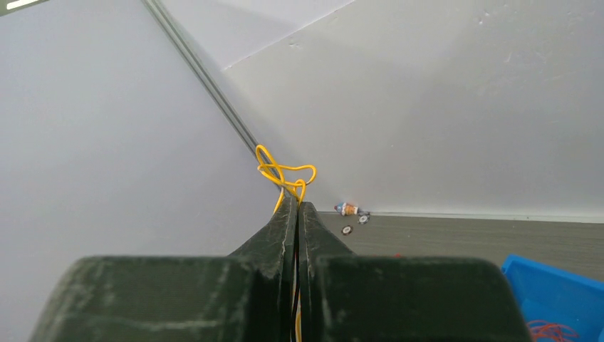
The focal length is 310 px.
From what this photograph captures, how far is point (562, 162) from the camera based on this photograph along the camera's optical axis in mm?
594

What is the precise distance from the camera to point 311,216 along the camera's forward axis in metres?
0.12

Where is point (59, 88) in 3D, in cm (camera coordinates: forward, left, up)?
(71.3, 57.2, 19.5)

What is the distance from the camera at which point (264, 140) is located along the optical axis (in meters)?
1.06

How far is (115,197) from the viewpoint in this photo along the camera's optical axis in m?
0.78

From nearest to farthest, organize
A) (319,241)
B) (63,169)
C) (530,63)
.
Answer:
(319,241)
(530,63)
(63,169)

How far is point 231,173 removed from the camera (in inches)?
40.41

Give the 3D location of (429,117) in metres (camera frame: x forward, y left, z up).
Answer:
(0.683, -0.280, 0.120)

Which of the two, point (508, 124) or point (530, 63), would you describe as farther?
point (508, 124)

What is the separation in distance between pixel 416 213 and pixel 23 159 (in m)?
0.97

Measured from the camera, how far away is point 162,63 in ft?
2.91

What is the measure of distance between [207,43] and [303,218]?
0.92 m

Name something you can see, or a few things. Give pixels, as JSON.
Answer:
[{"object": "yellow cable", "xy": [285, 174]}]

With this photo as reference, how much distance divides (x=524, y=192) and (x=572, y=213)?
3.80 inches

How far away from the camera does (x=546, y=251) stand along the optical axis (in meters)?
0.62

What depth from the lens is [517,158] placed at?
63.7cm

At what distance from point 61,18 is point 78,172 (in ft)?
1.20

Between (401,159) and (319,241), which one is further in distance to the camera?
(401,159)
